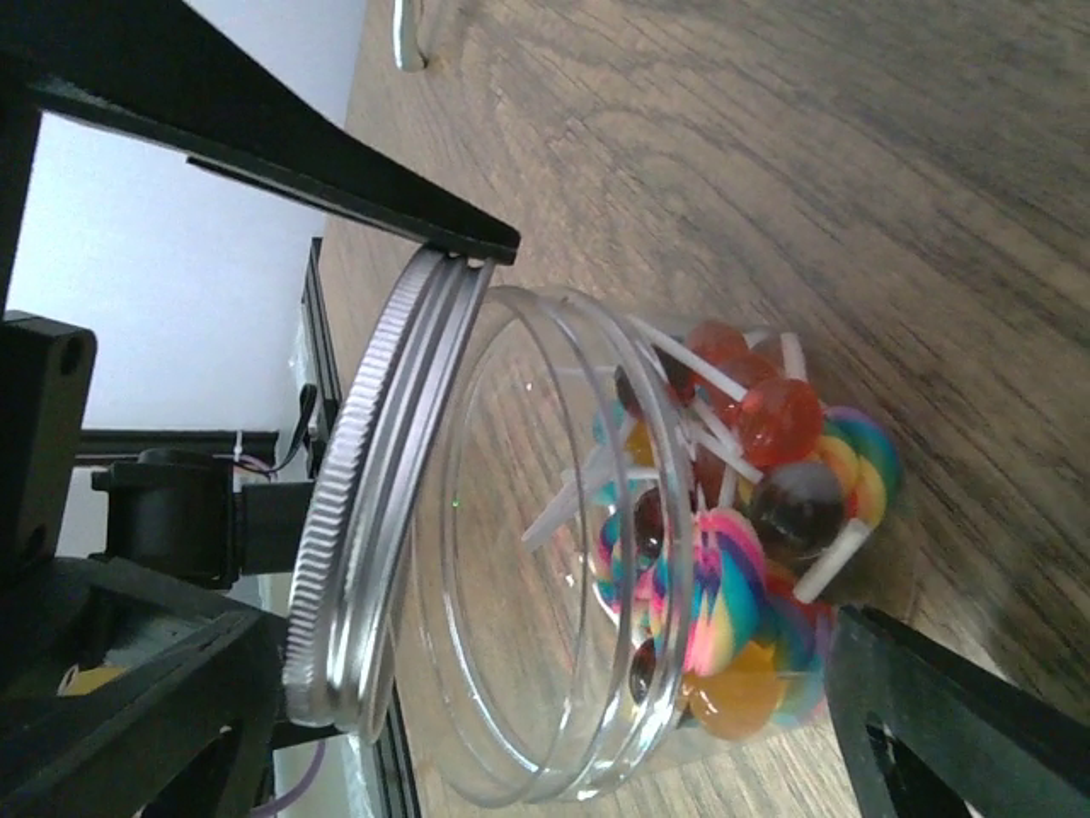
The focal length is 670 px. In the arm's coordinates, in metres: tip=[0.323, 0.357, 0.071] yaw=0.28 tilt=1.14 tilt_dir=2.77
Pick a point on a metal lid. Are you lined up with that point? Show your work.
Metal lid: pixel (349, 563)
Spot straight below the gripper: (552, 648)
Offset right in the image: about 0.003 m
Offset up in the image: about 0.013 m
Image right, in the arm's axes = (cos(yaw), sin(yaw)) = (cos(0.28), sin(0.28)) = (0.961, 0.276)
Image up, in the arm's axes = (-sin(yaw), cos(yaw)) = (-0.276, 0.961)
Move = offset right * image right + offset up * image up = 0.003 * (0.961, 0.276) + 0.013 * (-0.276, 0.961) = (-0.001, 0.013) m
Goal = tip + move = (0.323, 0.357) + (-0.001, 0.013) = (0.322, 0.370) m
Distance to move = sqrt((-0.001)^2 + 0.013^2) = 0.013 m
Lined up (within 0.02 m)? 0.013 < 0.02, so yes
